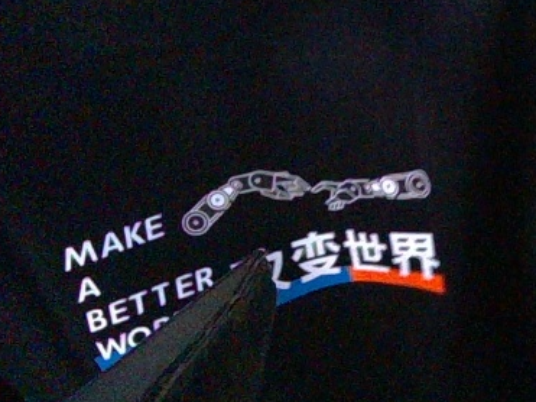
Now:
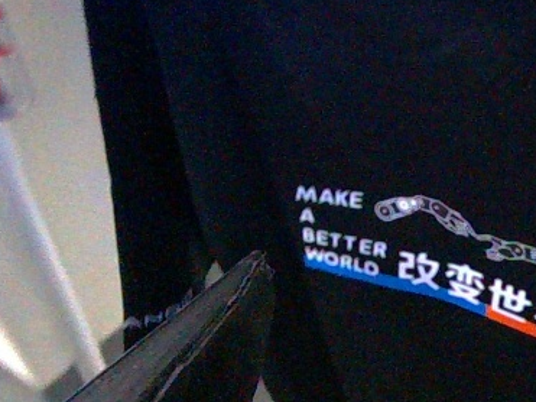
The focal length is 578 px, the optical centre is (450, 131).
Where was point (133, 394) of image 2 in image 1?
on the gripper
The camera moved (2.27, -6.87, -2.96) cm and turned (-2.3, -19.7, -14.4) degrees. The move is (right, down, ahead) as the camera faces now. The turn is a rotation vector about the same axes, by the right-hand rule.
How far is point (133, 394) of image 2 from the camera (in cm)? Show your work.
Match in image 1: it moves with the camera, so can't triangulate
Depth: about 6.7 cm
